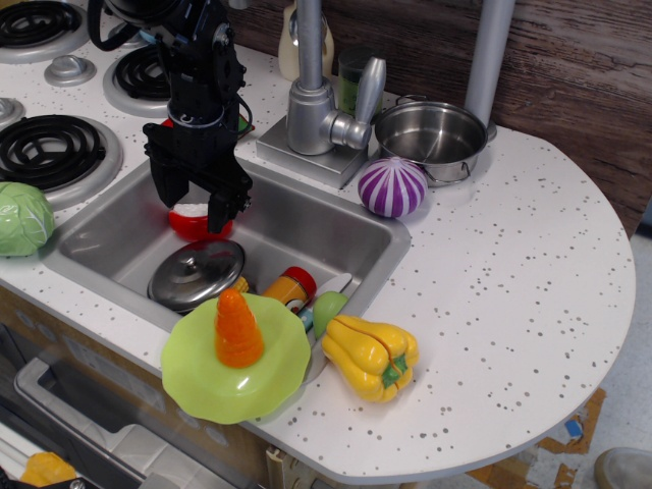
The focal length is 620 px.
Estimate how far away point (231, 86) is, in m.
0.431
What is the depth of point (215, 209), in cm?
48.5
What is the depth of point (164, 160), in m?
0.493
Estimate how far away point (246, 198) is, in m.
0.479
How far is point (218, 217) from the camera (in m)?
0.490
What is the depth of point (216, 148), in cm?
46.9
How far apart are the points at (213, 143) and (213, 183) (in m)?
0.037
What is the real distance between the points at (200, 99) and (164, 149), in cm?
8.6
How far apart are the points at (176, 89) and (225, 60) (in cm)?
4.2
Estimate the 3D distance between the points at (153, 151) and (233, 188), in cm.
7.5
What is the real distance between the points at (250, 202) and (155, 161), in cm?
8.2
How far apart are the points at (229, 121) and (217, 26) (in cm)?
9.4
